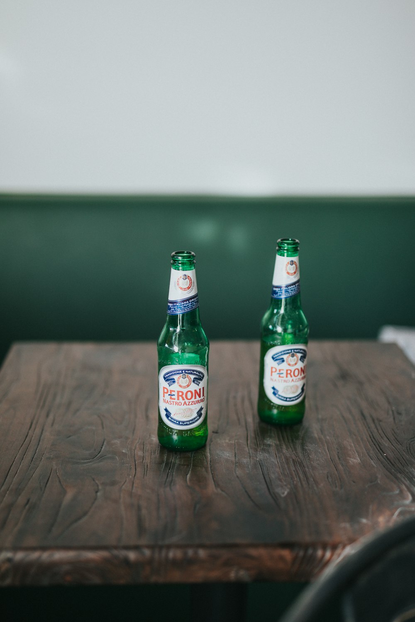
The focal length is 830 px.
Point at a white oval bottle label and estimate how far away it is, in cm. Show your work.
Pixel: (183, 395)
Edges: (182, 429), (184, 365)
Span in the image = sqrt((184 - 182)^2 + (429 - 365)^2) = 64 px
Physical span: about 7.5 cm
Distance from the camera = focal length * physical span / span in the image = 830 * 7.5 / 64 = 97.3 cm
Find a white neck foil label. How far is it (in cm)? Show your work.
Pixel: (182, 292)
Edges: (180, 313), (185, 270)
Span in the image = sqrt((185 - 180)^2 + (313 - 270)^2) = 43 px
Physical span: about 4.9 cm
Distance from the camera = focal length * physical span / span in the image = 830 * 4.9 / 43 = 94.6 cm
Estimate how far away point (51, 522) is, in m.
0.874
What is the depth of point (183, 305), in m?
0.959
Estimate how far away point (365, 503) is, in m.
0.912
